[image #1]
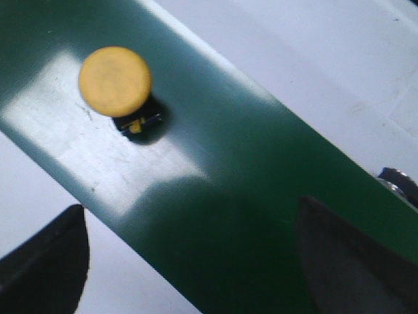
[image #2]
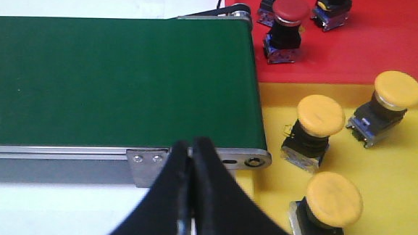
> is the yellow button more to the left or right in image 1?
left
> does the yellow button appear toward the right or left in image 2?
right
